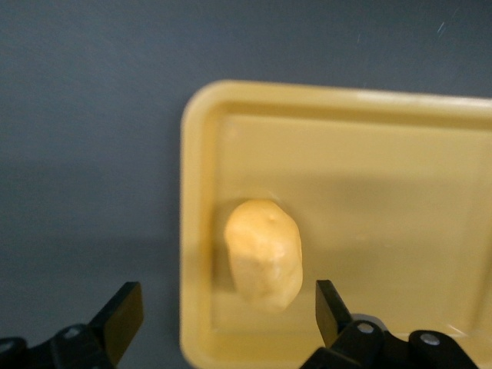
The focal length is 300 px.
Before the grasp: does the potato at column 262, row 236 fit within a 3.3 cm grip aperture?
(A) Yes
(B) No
(B)
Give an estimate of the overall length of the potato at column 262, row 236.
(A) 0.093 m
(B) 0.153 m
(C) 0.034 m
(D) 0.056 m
(A)
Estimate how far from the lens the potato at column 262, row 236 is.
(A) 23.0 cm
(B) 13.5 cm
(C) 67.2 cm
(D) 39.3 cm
(A)
